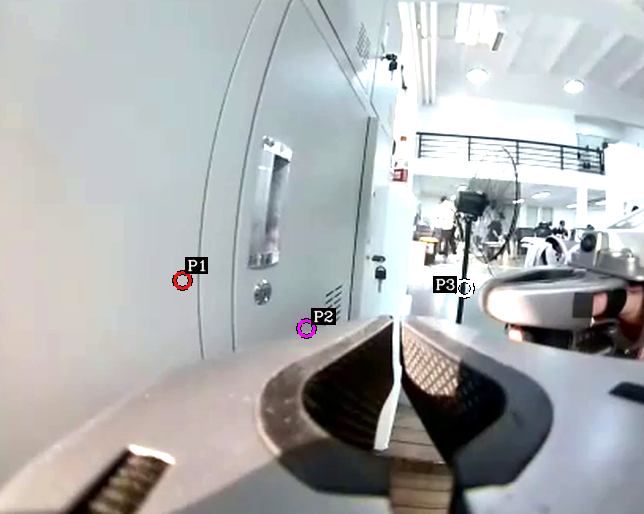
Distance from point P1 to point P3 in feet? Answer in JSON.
{"answer_ft": 5.4}
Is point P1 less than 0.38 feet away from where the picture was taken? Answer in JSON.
{"answer": false}
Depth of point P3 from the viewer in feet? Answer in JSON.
{"answer_ft": 4.7}
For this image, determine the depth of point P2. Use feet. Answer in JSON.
{"answer_ft": 1.0}
